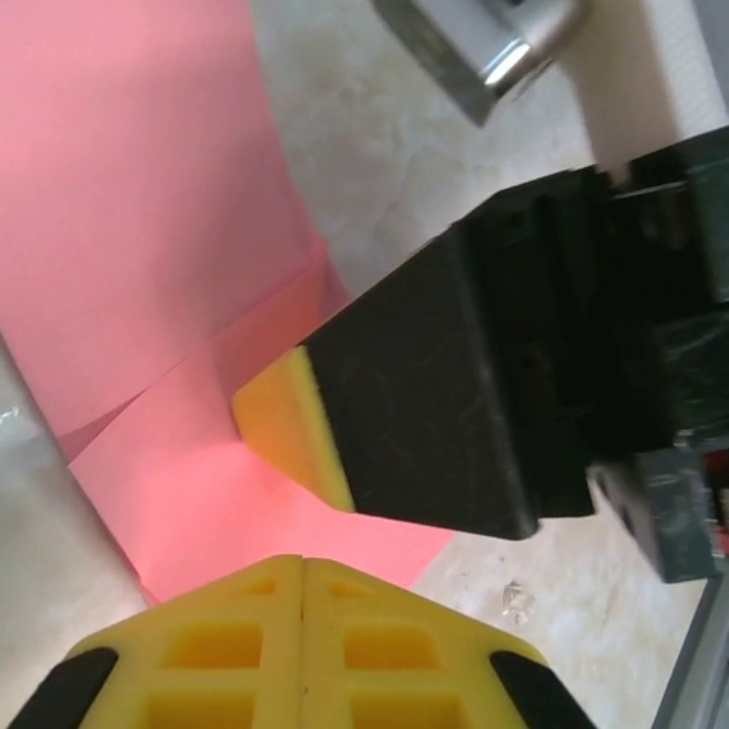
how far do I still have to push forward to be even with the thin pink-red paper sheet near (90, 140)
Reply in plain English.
For the fingertips to be even with the thin pink-red paper sheet, the arm must advance 7.9 centimetres.

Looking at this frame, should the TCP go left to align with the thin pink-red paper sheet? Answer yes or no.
yes

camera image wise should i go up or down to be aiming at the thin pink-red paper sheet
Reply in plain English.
To aim directly at the thin pink-red paper sheet, the end effector must shift, in its own camera frame, up.

